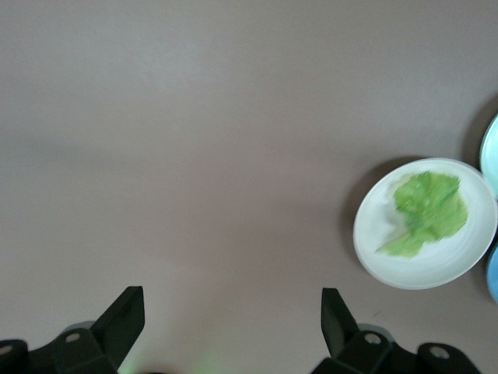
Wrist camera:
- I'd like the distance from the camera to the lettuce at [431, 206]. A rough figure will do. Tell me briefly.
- From the viewpoint of this photo, the lettuce at [431, 206] is 484 mm away.
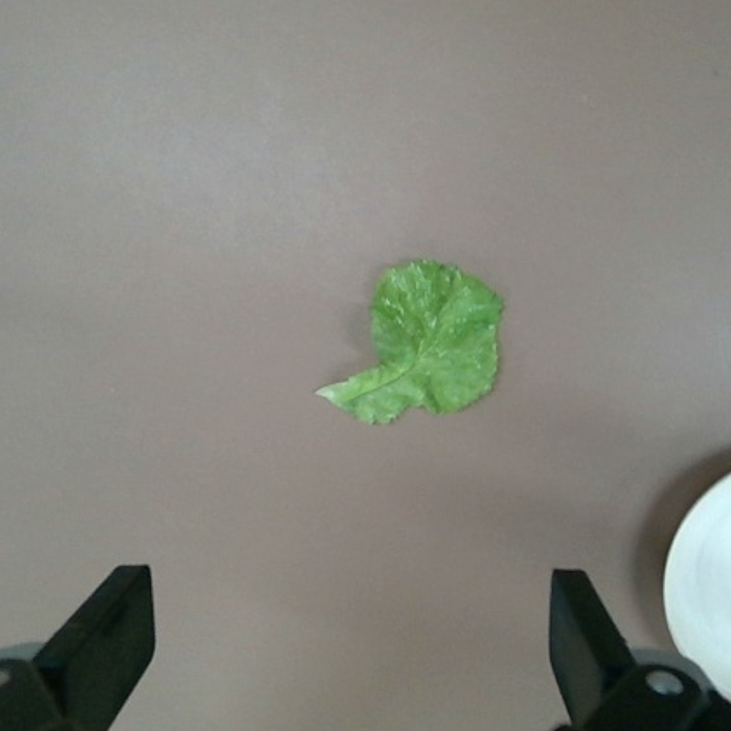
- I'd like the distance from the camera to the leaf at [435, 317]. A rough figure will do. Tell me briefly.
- From the viewpoint of this photo, the leaf at [435, 317] is 565 mm away.
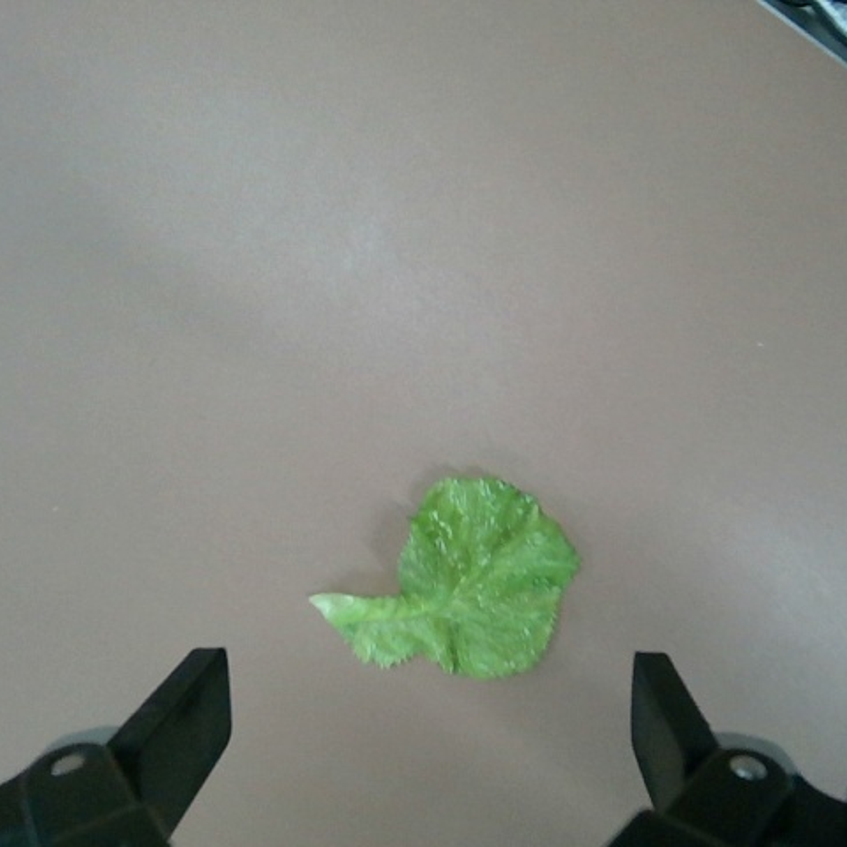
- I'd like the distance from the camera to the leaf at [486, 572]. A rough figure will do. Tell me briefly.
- From the viewpoint of this photo, the leaf at [486, 572] is 432 mm away.
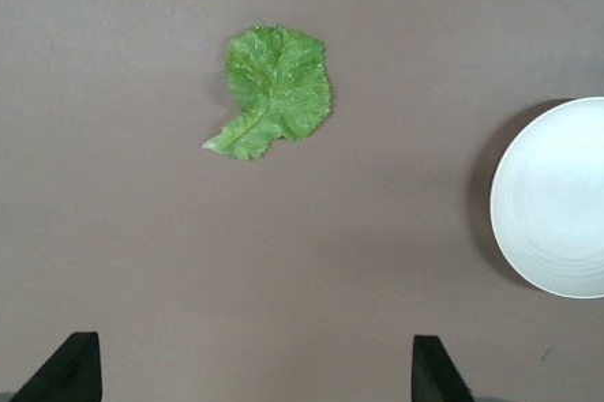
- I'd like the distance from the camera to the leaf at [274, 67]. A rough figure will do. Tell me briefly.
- From the viewpoint of this photo, the leaf at [274, 67] is 575 mm away.
